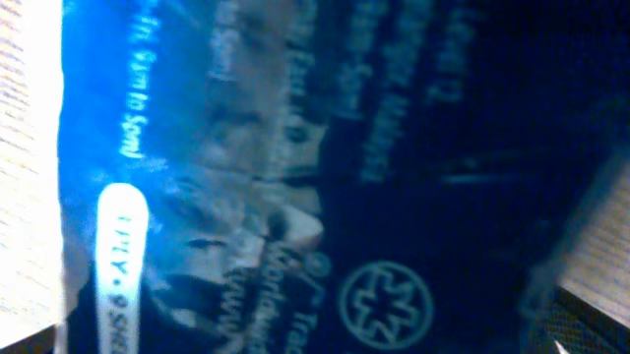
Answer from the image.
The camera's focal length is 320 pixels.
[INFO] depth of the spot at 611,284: 9.8 cm.
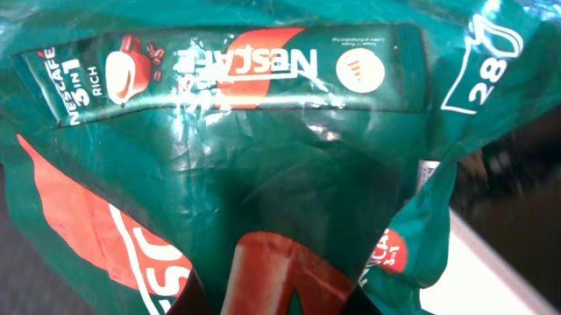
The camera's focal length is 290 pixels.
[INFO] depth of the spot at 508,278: 40.0 cm.
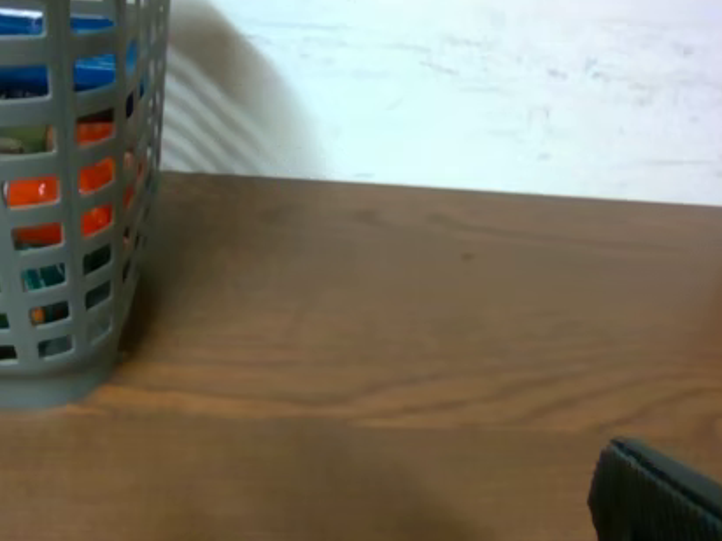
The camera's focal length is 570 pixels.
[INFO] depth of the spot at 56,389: 29.7 cm.
